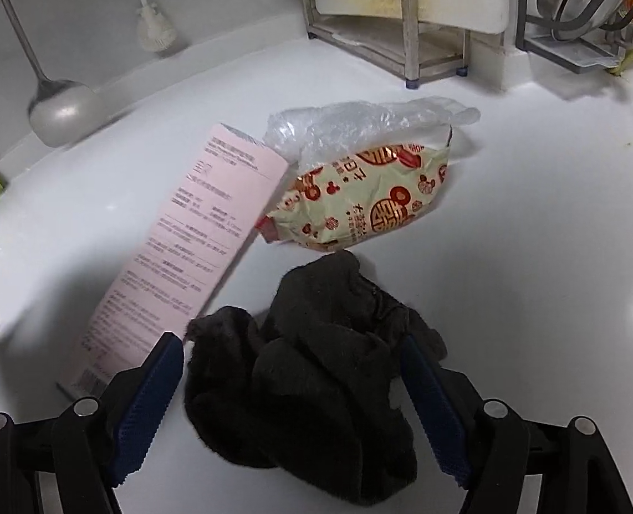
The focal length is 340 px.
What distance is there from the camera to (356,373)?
10.7 centimetres

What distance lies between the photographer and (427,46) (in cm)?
27.6

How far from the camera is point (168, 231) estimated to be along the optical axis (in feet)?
0.591

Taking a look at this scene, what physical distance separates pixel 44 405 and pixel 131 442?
146 millimetres

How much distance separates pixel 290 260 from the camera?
18.3cm

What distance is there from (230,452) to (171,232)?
122 millimetres

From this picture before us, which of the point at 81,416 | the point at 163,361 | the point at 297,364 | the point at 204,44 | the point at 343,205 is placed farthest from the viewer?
the point at 204,44

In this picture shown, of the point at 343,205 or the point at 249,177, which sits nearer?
the point at 343,205

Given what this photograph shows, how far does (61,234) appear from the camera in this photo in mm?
230

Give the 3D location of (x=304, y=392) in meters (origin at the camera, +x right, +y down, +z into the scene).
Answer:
(-0.004, 0.047, 0.110)

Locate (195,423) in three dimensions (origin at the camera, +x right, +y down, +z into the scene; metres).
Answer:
(-0.046, 0.066, 0.117)

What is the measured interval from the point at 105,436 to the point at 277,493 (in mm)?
83

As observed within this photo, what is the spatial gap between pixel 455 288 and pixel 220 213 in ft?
0.437

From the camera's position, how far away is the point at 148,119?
32.2cm

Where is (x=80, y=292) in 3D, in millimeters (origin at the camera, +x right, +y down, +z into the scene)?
(-159, 24, 189)

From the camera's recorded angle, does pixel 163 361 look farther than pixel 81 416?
Yes

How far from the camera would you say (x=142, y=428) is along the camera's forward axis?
72mm

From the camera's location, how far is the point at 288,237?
0.566 ft

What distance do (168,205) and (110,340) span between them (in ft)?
0.274

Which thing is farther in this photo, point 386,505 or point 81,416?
point 386,505

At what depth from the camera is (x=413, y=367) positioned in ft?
0.330

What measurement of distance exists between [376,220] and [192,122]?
8.82 inches

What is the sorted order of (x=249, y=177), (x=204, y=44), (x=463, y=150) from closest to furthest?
1. (x=249, y=177)
2. (x=463, y=150)
3. (x=204, y=44)
